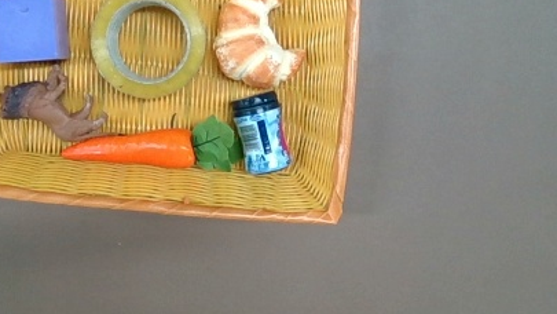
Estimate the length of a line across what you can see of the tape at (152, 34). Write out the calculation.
Real span: about 10.9 cm
Edge pixels: (107, 80), (187, 0)
Apparent span = sqrt((187 - 107)^2 + (80 - 0)^2) = 113 px
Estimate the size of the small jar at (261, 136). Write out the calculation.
Real span: about 7.8 cm
Edge pixels: (253, 95), (269, 171)
Apparent span = sqrt((269 - 253)^2 + (171 - 95)^2) = 78 px
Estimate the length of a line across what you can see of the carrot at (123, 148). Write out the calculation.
Real span: about 13.4 cm
Edge pixels: (65, 148), (191, 148)
Apparent span = 191 - 65 = 126 px
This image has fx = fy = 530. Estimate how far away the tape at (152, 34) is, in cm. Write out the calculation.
Depth = focal length * real span / apparent span = 530 * 10.9 / 113 = 51.1 cm
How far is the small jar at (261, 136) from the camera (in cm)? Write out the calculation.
Depth = focal length * real span / apparent span = 530 * 7.8 / 78 = 53.0 cm
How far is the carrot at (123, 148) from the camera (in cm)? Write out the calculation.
Depth = focal length * real span / apparent span = 530 * 13.4 / 126 = 56.4 cm
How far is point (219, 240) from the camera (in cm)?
58.5
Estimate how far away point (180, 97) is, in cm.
56.8
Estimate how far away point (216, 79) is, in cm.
56.5
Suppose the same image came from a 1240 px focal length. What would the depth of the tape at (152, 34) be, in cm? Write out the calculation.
Depth = focal length * real span / apparent span = 1240 * 10.9 / 113 = 119.6 cm
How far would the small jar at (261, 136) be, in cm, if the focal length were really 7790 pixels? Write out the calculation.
Depth = focal length * real span / apparent span = 7790 * 7.8 / 78 = 779.0 cm
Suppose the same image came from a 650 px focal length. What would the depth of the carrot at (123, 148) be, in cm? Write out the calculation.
Depth = focal length * real span / apparent span = 650 * 13.4 / 126 = 69.1 cm
